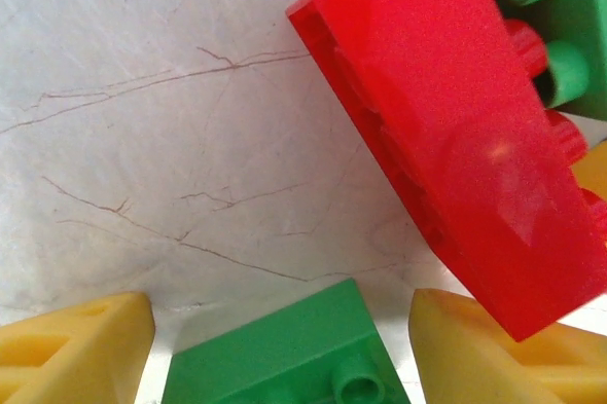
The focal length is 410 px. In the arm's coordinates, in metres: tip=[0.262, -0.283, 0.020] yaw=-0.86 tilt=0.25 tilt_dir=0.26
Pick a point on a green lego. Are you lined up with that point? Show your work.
Green lego: pixel (317, 352)
Going straight down, the gripper lands at: (279, 311)
Error right in the picture ≈ 0.006 m
Error up in the picture ≈ 0.000 m
Picture right, in the arm's axes = (cos(yaw), sin(yaw)) = (cos(-0.86), sin(-0.86)) = (0.652, -0.758)
Picture up, in the arm's axes = (-sin(yaw), cos(yaw)) = (0.758, 0.652)
Move = error right · picture right + error up · picture up = 0.006 · (0.652, -0.758) + 0.000 · (0.758, 0.652) = (0.004, -0.005) m
New position = tip + move = (0.262, -0.283) + (0.004, -0.005) = (0.266, -0.288) m
Length of the move = √(0.004² + (-0.005)²) = 0.006 m
Lined up (within 0.02 m)? 0.006 < 0.02, so yes
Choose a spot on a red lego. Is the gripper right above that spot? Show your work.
Red lego: pixel (406, 33)
Going straight down, the gripper lands at: (279, 311)
Error right in the picture ≈ 0.013 m
Error up in the picture ≈ 0.059 m
Picture right, in the arm's axes = (cos(yaw), sin(yaw)) = (cos(-0.86), sin(-0.86)) = (0.652, -0.758)
Picture up, in the arm's axes = (-sin(yaw), cos(yaw)) = (0.758, 0.652)
Move = error right · picture right + error up · picture up = 0.013 · (0.652, -0.758) + 0.059 · (0.758, 0.652) = (0.053, 0.029) m
New position = tip + move = (0.262, -0.283) + (0.053, 0.029) = (0.315, -0.254) m
Length of the move = √(0.053² + 0.029²) = 0.060 m
Lined up (within 0.02 m)? 0.060 ≥ 0.02, so no
